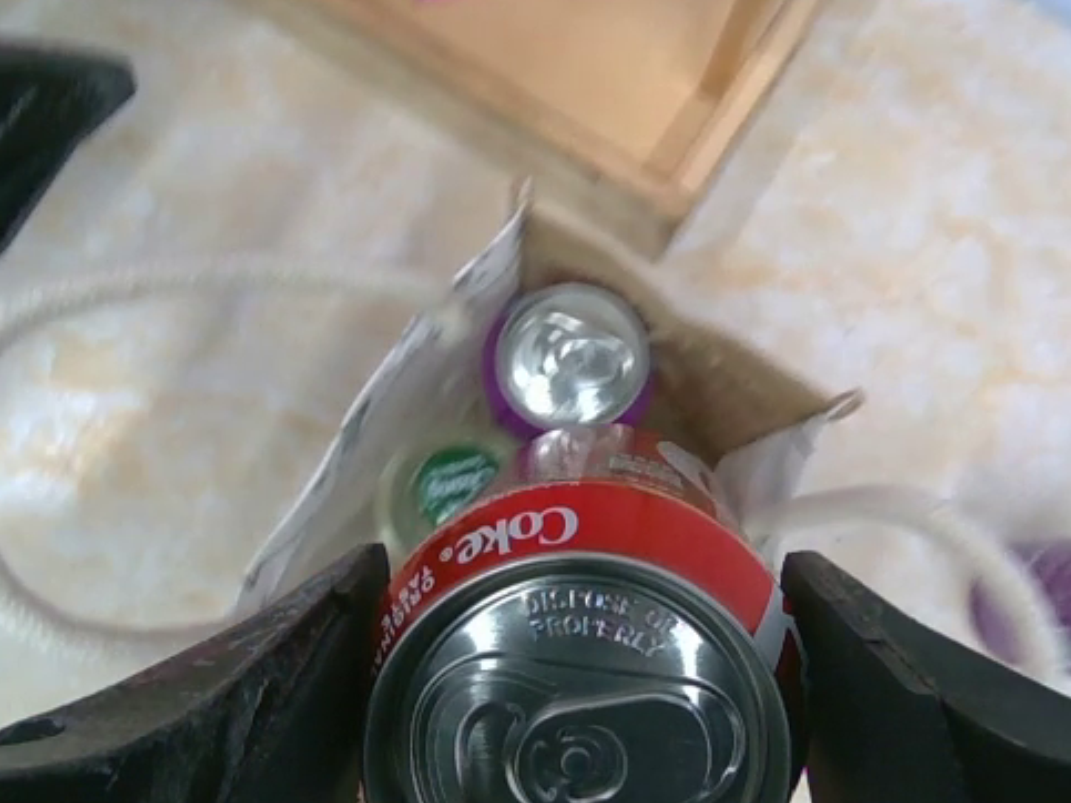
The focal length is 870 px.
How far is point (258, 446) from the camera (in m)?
0.403
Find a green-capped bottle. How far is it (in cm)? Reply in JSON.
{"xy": [444, 486], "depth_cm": 25.7}
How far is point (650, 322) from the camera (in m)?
0.315
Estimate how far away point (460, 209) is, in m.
0.437
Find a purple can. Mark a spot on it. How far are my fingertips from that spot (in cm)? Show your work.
Where the fingertips would meet: pixel (592, 554), depth ≈ 14.9 cm
Purple can: pixel (570, 358), depth ≈ 31.5 cm
Ahead = object depth − fingertip depth = 31.5 − 14.9 = 16.6 cm
Right of the fingertips ≈ -1.2 cm
Down from the fingertips ≈ -4.8 cm
Straight-line distance = √(ahead² + right² + down²) = √(16.6² + (-1.2)² + (-4.8)²) = 17.3 cm
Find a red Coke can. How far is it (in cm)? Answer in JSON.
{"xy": [570, 717], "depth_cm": 10.4}
